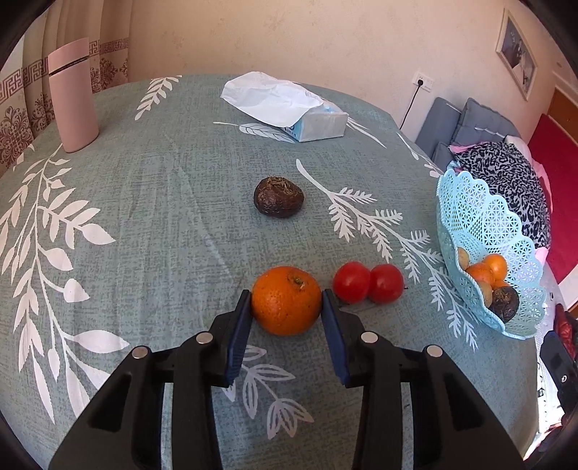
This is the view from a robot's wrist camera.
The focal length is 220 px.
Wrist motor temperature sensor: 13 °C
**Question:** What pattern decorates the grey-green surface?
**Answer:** It has a pattern of pale leafy branches.

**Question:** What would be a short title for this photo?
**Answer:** Fruit on a tabletop

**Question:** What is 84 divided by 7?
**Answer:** 84 divided by 7 is 12.

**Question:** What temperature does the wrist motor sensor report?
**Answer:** The wrist motor sensor reports 13 °C.

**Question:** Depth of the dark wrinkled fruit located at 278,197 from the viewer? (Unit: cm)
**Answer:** 16.8 centimetres.

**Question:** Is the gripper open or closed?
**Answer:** Open

